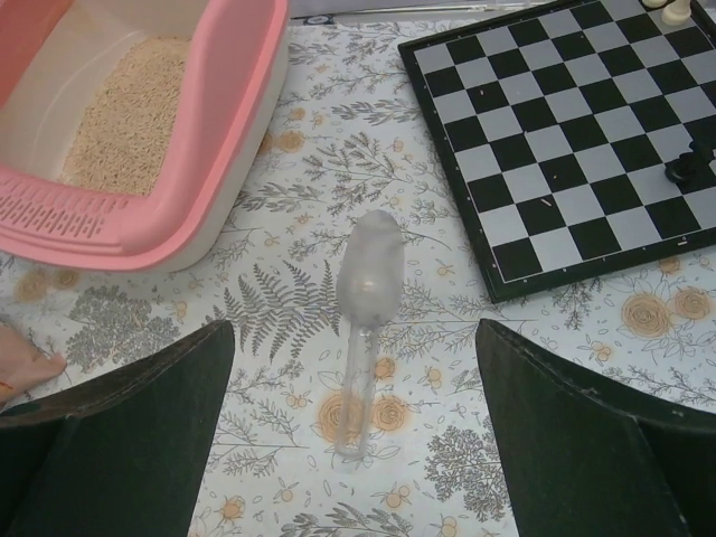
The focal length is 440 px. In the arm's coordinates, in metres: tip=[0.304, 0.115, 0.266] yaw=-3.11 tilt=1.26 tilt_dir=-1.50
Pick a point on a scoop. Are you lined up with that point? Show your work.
Scoop: at (369, 274)
Spot straight below the gripper: (398, 404)
Error right in the picture ~ -0.021 m
Error up in the picture ~ 0.110 m
Picture right, in the arm's axes = (cos(yaw), sin(yaw)) = (cos(-3.11), sin(-3.11)) = (-1.000, -0.032)
Picture up, in the arm's axes = (-sin(yaw), cos(yaw)) = (0.032, -1.000)
Move = error right * picture right + error up * picture up = -0.021 * (-1.000, -0.032) + 0.110 * (0.032, -1.000) = (0.025, -0.109) m
Goal = tip + move = (0.304, 0.115) + (0.025, -0.109) = (0.329, 0.006) m
Length of the move = sqrt(0.025**2 + (-0.109)**2) = 0.112 m
Lined up (within 0.02 m)? 0.112 >= 0.02, so no
